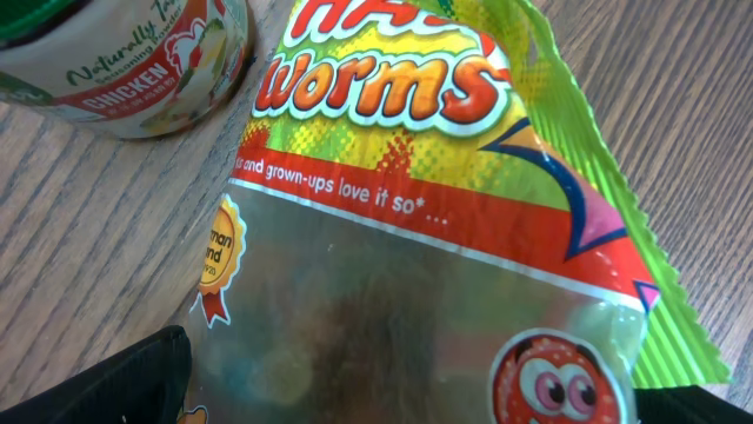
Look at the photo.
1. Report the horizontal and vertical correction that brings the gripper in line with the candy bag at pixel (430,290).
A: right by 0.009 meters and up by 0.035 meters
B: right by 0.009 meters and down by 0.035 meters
A
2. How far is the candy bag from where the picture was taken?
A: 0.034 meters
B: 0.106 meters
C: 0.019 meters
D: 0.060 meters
D
